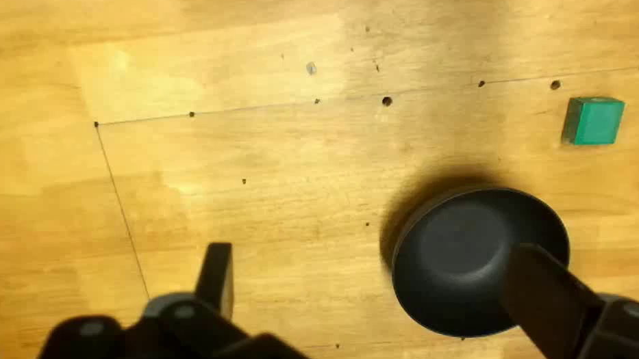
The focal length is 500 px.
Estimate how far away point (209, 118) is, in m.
0.514
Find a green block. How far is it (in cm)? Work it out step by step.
Location: (597, 122)
Endpoints: (593, 96), (593, 145)
Span in pixels = 145 − 96 = 49 px
True span ≈ 4.5 cm
Depth = focal length × true span / span in pixels = 500 × 4.5 / 49 = 45.9 cm
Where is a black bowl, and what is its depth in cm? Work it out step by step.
Location: (460, 239)
Endpoints: (416, 322), (530, 194)
Span in pixels = √((530 − 416)² + (322 − 194)²) = 171 px
True span ≈ 16.6 cm
Depth = focal length × true span / span in pixels = 500 × 16.6 / 171 = 48.5 cm
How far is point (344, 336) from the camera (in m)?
0.599
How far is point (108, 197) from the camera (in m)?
0.552
